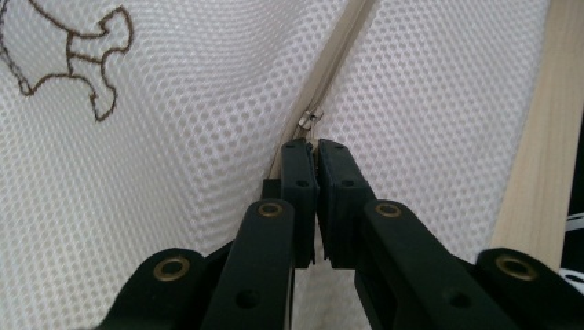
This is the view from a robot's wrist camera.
In three-dimensional space, how far apart are the point at x=327, y=150 and the point at x=446, y=167? Answer in cm. Roughly is fine. Digits only.
6

Seen from the camera, which is farther off, the point at x=540, y=222 or the point at x=298, y=160?
point at x=540, y=222

In terms of distance from the camera, does the point at x=327, y=150 exceed the point at x=342, y=96?
No

please estimate depth for the point at x=446, y=167
Answer in cm. Roughly is fine. Digits only.
11

What depth does the camera see the point at x=110, y=233 at? Answer in cm. Roughly is fine. Digits only.
13

What depth does the camera see the point at x=437, y=167 at? Answer in cm. Roughly is fine. Digits only.
11

